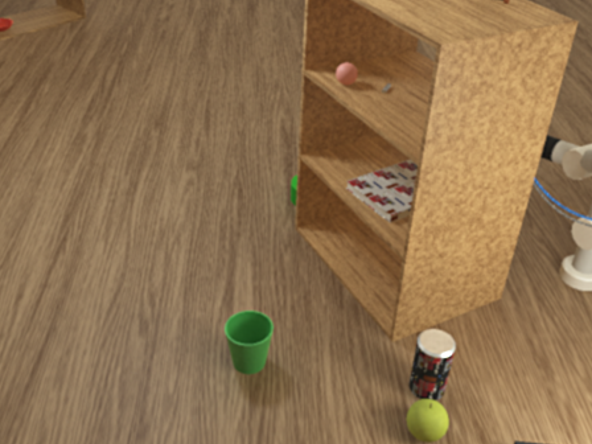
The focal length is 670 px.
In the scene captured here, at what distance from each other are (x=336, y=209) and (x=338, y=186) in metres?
0.251

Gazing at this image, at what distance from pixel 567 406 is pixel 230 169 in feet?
3.351

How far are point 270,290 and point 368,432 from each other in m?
0.396

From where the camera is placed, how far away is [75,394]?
119.9 cm

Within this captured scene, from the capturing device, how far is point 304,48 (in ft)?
4.378

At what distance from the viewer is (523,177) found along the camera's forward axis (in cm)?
123.6

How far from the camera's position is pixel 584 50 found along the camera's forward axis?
265.1 centimetres

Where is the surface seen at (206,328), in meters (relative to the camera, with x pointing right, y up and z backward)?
(-0.176, -0.209, -1.337)

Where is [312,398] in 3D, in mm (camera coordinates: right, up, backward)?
(30, -314, -1206)

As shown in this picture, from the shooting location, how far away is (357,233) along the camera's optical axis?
1590 millimetres

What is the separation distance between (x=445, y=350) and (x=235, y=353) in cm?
37.0

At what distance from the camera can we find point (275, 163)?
185.2cm

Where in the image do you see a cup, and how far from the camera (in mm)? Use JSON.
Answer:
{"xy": [249, 332], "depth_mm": 1272}

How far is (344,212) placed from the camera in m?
1.646

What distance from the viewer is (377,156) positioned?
1.487 metres
